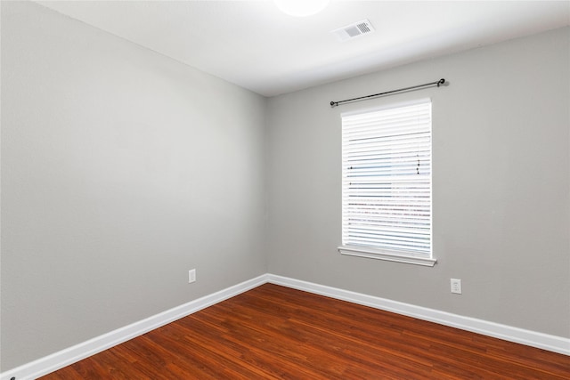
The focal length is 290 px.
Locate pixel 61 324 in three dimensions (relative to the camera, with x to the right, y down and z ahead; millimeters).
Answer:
(-1617, 975, 2080)

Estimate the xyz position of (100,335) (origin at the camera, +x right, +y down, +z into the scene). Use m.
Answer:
(-1.47, 1.15, 2.28)

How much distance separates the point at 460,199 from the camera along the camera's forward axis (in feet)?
8.70

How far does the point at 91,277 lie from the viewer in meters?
2.24

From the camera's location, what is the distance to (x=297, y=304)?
3.18 metres

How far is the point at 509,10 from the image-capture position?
80.0 inches

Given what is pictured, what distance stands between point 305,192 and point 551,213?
2314 millimetres

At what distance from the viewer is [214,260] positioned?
3.26 meters

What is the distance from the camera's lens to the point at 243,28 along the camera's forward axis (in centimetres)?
226

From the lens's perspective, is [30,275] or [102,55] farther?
[102,55]

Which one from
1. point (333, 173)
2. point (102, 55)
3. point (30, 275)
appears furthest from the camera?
point (333, 173)

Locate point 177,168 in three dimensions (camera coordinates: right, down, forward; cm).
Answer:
(-108, -22, 289)

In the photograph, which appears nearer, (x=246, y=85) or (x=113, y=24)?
(x=113, y=24)

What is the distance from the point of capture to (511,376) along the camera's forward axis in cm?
193

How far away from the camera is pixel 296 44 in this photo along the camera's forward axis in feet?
8.32

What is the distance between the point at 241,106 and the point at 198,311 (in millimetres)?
2448

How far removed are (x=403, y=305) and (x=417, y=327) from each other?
0.29 m

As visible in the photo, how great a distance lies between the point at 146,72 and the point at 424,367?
3290 millimetres

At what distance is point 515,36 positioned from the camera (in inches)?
93.6

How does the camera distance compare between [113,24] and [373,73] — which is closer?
[113,24]

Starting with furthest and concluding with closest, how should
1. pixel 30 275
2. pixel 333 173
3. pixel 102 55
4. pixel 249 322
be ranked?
1. pixel 333 173
2. pixel 249 322
3. pixel 102 55
4. pixel 30 275

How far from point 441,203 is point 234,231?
2.29 m

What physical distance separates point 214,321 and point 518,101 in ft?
10.9
